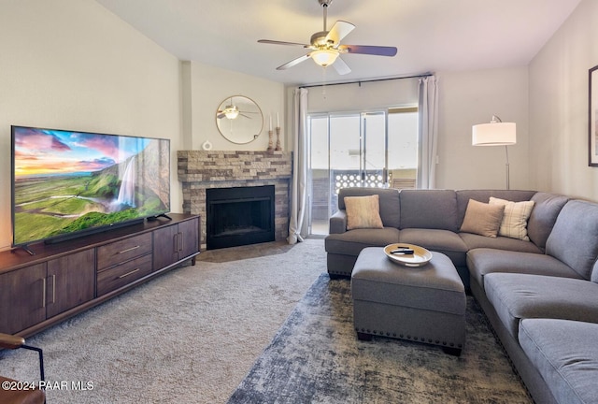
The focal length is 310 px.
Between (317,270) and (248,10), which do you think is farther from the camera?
(317,270)

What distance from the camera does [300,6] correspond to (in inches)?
110

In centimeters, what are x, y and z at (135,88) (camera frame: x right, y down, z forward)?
(-183, -127, 351)

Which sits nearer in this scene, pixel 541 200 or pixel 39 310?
pixel 39 310

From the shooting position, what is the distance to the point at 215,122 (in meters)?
4.58

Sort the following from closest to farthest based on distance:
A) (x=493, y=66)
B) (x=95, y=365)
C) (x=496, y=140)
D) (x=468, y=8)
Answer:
(x=95, y=365), (x=468, y=8), (x=496, y=140), (x=493, y=66)

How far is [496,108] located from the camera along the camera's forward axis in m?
4.43

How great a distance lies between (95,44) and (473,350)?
158 inches

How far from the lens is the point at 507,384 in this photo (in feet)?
5.65

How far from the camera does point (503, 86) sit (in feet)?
14.4

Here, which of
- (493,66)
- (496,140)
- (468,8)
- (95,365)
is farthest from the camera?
(493,66)

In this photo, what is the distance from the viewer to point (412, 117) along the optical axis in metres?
4.91

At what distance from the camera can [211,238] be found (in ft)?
15.1

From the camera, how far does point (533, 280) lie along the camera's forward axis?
1.97 metres

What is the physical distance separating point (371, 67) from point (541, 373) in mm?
3972

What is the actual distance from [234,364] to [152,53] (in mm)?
3568

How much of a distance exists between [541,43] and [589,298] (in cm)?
319

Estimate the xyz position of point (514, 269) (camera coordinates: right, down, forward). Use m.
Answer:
(1.56, 0.49, 2.28)

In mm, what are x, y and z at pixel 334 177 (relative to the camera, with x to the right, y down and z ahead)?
(617, -425, 5402)

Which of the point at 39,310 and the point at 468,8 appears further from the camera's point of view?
the point at 468,8

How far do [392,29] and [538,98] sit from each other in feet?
7.08

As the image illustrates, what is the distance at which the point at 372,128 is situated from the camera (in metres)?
5.09

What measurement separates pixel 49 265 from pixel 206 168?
246cm
